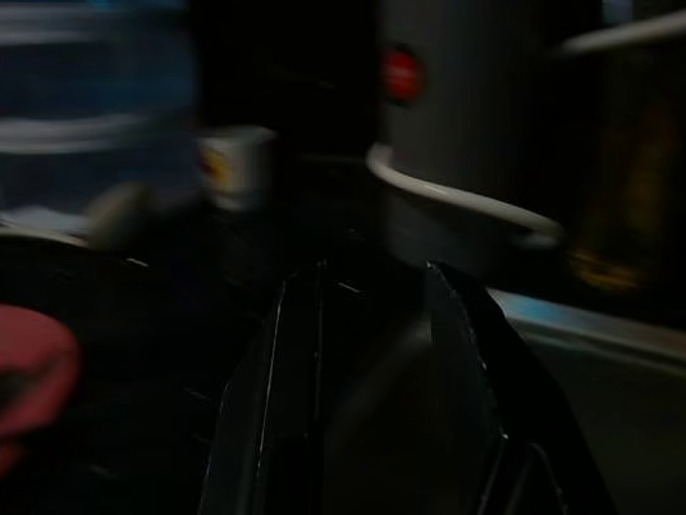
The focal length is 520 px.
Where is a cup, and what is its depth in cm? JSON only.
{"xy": [234, 168], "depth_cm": 55.5}
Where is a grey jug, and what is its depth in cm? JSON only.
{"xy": [475, 92], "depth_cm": 36.3}
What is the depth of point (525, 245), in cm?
41.9
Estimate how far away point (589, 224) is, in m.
0.382
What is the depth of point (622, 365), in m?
0.360
